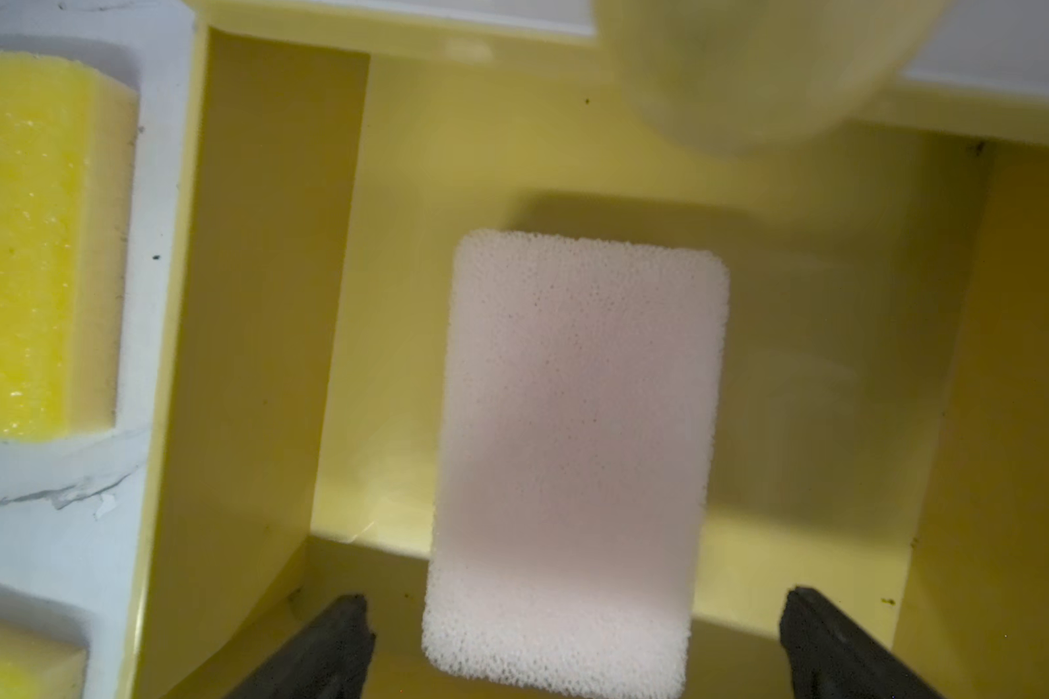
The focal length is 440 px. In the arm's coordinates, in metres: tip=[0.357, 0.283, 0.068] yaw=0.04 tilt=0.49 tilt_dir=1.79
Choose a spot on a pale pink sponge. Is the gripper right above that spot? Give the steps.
Pale pink sponge: pixel (576, 455)
Spot straight below the gripper: (581, 572)
Gap right in the picture ≈ -0.001 m
Gap up in the picture ≈ 0.028 m
Picture right, in the arm's axes = (cos(yaw), sin(yaw)) = (cos(0.04), sin(0.04)) = (0.999, 0.040)
Picture up, in the arm's axes = (-sin(yaw), cos(yaw)) = (-0.040, 0.999)
Move = gap right * picture right + gap up * picture up = -0.001 * (0.999, 0.040) + 0.028 * (-0.040, 0.999) = (-0.002, 0.028) m
Goal = tip + move = (0.357, 0.283) + (-0.002, 0.028) = (0.355, 0.311) m
Distance to move = sqrt((-0.002)^2 + 0.028^2) = 0.028 m
Lined up (within 0.02 m)? 0.028 >= 0.02, so no
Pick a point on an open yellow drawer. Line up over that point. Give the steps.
Open yellow drawer: pixel (254, 318)
Spot straight below the gripper: (581, 572)
Gap right in the picture ≈ -0.082 m
Gap up in the picture ≈ 0.060 m
Picture right, in the arm's axes = (cos(yaw), sin(yaw)) = (cos(0.04), sin(0.04)) = (0.999, 0.040)
Picture up, in the arm's axes = (-sin(yaw), cos(yaw)) = (-0.040, 0.999)
Move = gap right * picture right + gap up * picture up = -0.082 * (0.999, 0.040) + 0.060 * (-0.040, 0.999) = (-0.084, 0.057) m
Goal = tip + move = (0.357, 0.283) + (-0.084, 0.057) = (0.273, 0.340) m
Distance to move = sqrt((-0.084)^2 + 0.057^2) = 0.102 m
Lined up before the move (within 0.02 m)? 0.102 >= 0.02, so no
